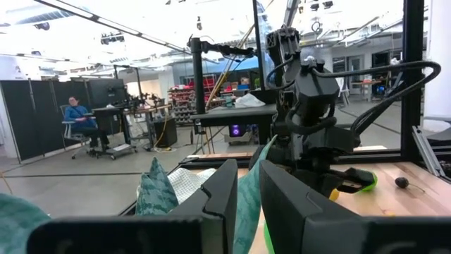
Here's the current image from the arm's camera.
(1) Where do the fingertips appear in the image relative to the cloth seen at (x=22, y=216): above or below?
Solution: above
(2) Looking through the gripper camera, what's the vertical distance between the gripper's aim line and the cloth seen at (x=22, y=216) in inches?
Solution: down: 1.7 in
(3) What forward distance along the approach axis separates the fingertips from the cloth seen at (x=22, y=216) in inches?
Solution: 0.7 in
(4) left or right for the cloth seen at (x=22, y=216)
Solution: left
